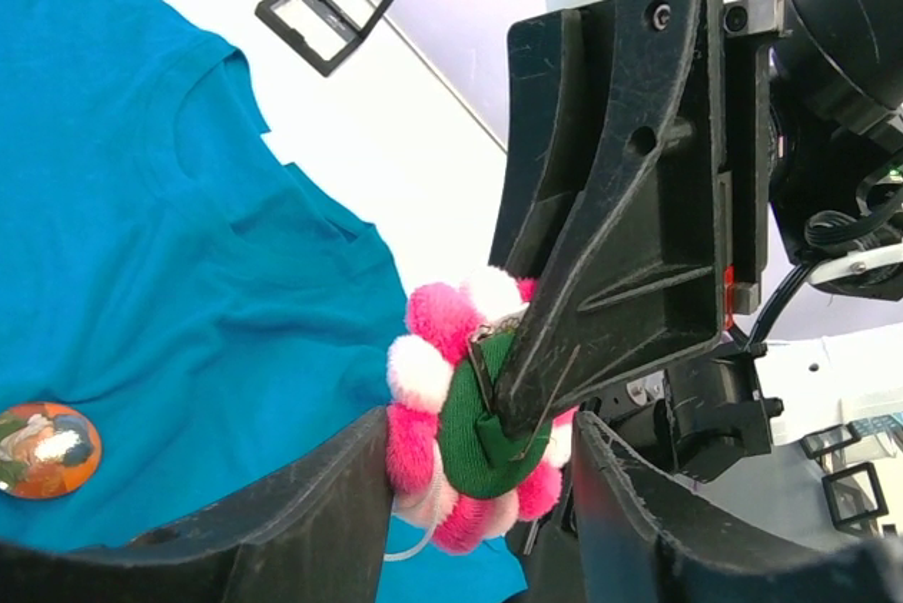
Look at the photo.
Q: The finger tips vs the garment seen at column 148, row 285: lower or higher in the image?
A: The finger tips are lower in the image.
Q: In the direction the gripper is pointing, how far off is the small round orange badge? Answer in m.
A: 0.051 metres ahead.
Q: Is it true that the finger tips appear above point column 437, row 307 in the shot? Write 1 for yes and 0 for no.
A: 0.
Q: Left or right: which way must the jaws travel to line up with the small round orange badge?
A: Looks like left.
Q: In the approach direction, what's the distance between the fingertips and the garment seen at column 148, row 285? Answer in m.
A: 0.147 metres forward.
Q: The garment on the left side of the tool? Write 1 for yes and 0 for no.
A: 1
